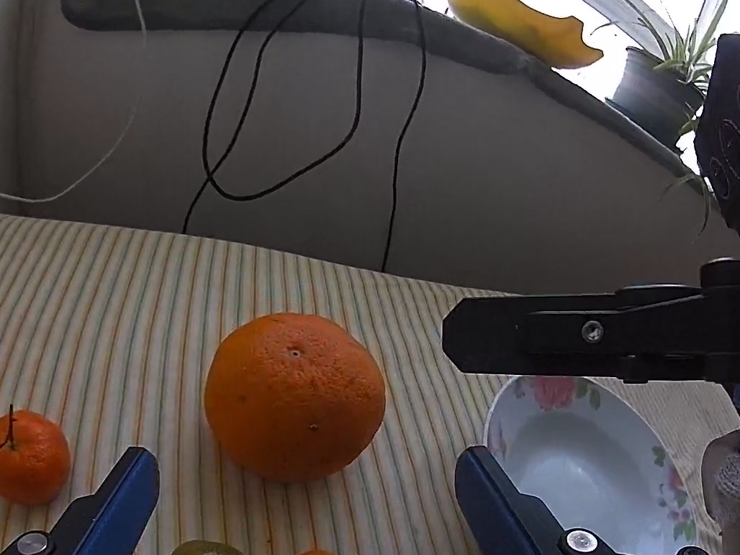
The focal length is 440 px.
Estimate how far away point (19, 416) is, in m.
0.14
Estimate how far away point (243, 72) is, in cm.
32.3
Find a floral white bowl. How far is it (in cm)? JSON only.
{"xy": [587, 492], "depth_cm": 21.6}
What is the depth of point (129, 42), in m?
0.29
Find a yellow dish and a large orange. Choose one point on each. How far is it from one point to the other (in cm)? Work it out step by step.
Yellow dish: at (519, 24), depth ≈ 32.6 cm
Large orange: at (294, 396), depth ≈ 16.0 cm
Gap across the image ≈ 39.8 cm
Depth gap = 32.6 − 16.0 = 16.6 cm
Straight-line distance = √(gap across the image² + depth gap²) = √(39.8² + 16.6²) = 43.1 cm
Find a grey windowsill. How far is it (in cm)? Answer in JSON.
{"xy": [317, 6], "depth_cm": 29.3}
